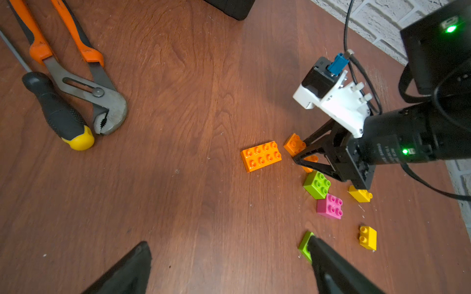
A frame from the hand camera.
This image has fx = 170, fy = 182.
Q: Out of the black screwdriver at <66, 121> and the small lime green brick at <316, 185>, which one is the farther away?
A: The small lime green brick is farther.
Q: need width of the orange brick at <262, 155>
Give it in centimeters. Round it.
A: Something like 3 cm.
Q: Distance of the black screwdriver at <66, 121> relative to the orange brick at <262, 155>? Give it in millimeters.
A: Approximately 237 mm.
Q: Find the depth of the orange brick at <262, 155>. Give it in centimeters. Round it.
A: The orange brick at <262, 155> sits about 26 cm away.
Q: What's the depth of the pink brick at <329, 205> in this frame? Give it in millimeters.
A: Estimated at 275 mm.
